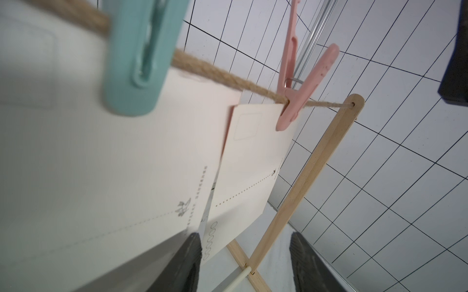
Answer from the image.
**Q: how far are the fingertips from the wooden post at <346, 114>? In cm, please. Return JSON.**
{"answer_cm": 24.8}

